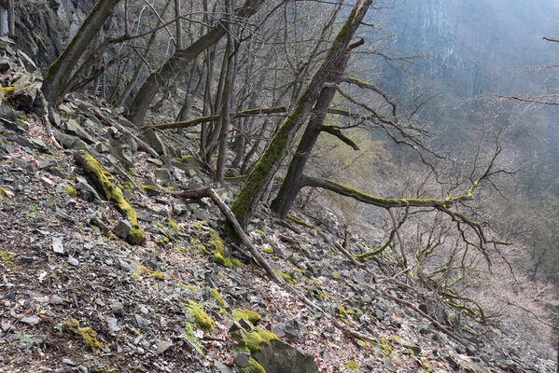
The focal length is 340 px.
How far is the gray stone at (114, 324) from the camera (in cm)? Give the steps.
Edges: (109, 316), (115, 332)
True span: about 12.8 cm
Span in the image = sqrt((115 - 109)^2 + (332 - 316)^2) = 17 px
Distance from the camera = focal length * true span / span in the image = 340 * 12.8 / 17 = 256.0 cm
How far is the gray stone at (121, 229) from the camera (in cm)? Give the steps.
Edges: (127, 221), (117, 237)
True span: about 21.7 cm
Span in the image = sqrt((127 - 117)^2 + (237 - 221)^2) = 19 px
Distance from the camera = focal length * true span / span in the image = 340 * 21.7 / 19 = 388.3 cm
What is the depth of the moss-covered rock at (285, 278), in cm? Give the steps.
Edges: (277, 271), (294, 283)
True span: about 33.8 cm
Span in the image = sqrt((294 - 277)^2 + (283 - 271)^2) = 21 px
Distance from the camera = focal length * true span / span in the image = 340 * 33.8 / 21 = 547.2 cm
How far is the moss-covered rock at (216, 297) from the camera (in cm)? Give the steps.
Edges: (210, 288), (223, 307)
True span: about 25.6 cm
Span in the image = sqrt((223 - 210)^2 + (307 - 288)^2) = 23 px
Distance from the camera = focal length * true span / span in the image = 340 * 25.6 / 23 = 378.4 cm
